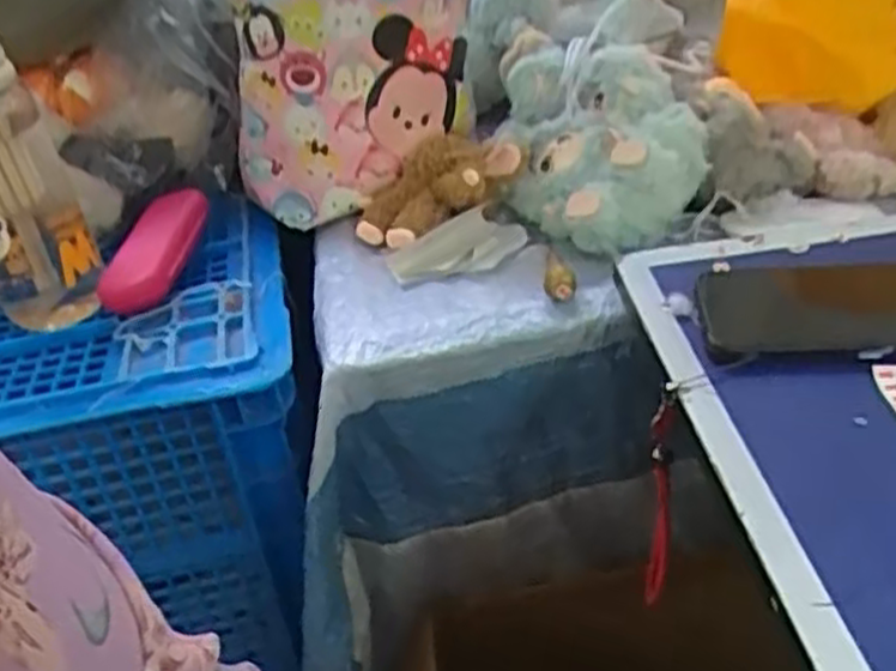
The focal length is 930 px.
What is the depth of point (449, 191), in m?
0.675
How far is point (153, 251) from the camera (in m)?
0.668
